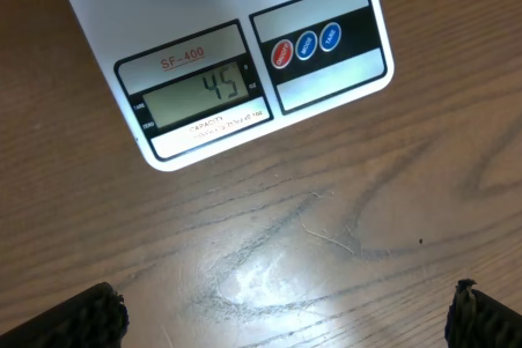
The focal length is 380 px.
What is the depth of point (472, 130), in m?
0.25
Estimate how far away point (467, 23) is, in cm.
24.1
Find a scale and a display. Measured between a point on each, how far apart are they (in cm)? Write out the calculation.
Scale: at (229, 60), depth ≈ 19.6 cm
Display: at (213, 89), depth ≈ 19.8 cm
Offset in the image plane ≈ 1.7 cm
Depth offset = 19.8 - 19.6 = 0.2 cm
Total distance = √(offset in the image plane² + depth offset²) = √(1.7² + 0.2²) = 1.7 cm
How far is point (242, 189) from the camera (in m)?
0.23
